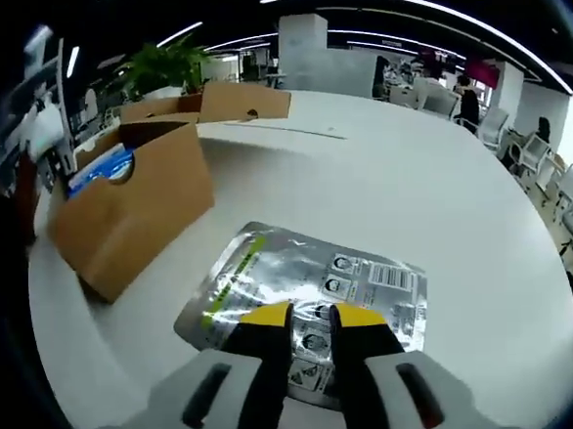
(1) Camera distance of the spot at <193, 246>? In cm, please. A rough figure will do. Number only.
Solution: 17
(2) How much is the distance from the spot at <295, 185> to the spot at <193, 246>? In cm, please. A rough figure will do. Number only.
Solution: 13
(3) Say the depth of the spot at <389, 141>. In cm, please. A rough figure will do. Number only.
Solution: 36
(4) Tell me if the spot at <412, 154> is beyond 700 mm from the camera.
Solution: No.
